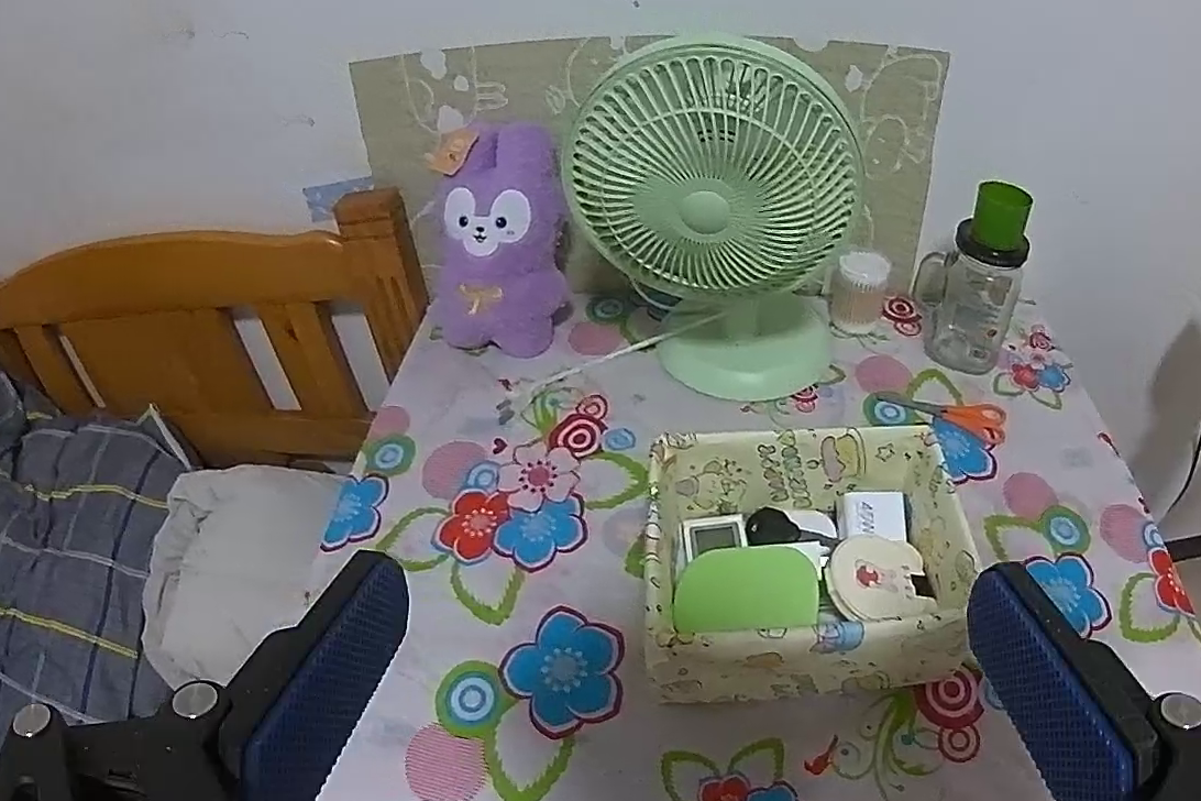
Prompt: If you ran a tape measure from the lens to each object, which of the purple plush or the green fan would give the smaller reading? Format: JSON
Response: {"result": "the green fan"}

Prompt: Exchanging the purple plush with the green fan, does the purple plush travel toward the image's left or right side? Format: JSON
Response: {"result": "right"}

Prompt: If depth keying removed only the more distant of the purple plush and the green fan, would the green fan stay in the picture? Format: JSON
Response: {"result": "yes"}

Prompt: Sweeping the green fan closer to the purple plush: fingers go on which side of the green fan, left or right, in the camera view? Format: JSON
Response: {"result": "right"}

